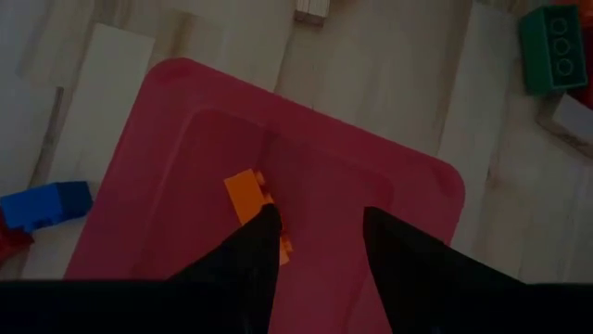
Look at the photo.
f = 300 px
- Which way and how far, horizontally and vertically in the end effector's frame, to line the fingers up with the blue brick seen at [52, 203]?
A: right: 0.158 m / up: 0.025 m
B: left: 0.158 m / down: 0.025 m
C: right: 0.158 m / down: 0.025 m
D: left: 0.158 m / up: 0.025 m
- B: left: 0.158 m / down: 0.025 m
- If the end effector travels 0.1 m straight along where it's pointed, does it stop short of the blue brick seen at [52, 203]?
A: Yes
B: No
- B: No
